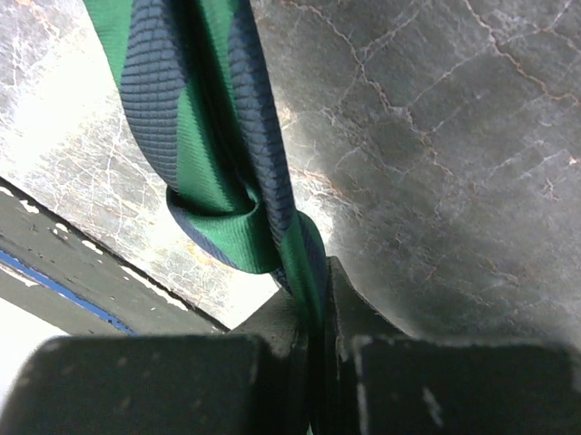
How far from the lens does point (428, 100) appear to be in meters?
0.114

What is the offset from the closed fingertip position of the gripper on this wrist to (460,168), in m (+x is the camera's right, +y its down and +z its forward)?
(0.045, -0.034, -0.024)

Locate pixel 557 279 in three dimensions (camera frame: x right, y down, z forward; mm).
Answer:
(106, 25, 147)

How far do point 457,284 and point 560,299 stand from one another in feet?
0.137

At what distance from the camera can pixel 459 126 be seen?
116mm

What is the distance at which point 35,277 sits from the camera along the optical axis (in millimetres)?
246

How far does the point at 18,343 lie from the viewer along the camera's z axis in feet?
1.084

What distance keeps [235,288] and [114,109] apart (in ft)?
0.337

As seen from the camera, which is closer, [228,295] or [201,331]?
[228,295]

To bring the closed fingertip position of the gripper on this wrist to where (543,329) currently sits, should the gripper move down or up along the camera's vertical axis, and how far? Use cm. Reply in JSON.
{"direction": "down", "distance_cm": 3.4}

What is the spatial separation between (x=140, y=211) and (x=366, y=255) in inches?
4.06

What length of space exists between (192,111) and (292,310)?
0.160 ft

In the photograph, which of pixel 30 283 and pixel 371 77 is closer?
pixel 371 77

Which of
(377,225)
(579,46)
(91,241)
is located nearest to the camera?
(579,46)

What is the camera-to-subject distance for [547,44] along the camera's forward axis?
95 mm

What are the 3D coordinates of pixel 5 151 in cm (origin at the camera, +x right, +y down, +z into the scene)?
(-12.2, -2.8, 17.9)

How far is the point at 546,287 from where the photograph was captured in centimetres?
15.1

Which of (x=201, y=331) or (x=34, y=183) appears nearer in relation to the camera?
(x=34, y=183)

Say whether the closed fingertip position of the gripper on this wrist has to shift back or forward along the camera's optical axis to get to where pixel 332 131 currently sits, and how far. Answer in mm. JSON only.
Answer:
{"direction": "back", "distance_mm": 20}

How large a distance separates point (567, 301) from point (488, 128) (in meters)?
0.091

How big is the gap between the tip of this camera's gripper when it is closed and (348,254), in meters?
0.023

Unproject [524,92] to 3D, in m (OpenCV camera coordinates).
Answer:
(0.066, -0.035, 0.104)

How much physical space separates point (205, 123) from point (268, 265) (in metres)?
0.037

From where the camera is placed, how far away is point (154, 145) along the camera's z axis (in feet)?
0.303

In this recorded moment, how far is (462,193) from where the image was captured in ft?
0.432

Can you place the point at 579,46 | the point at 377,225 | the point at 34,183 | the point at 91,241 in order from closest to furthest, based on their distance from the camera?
the point at 579,46 < the point at 377,225 < the point at 34,183 < the point at 91,241

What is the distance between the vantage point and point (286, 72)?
12.0cm
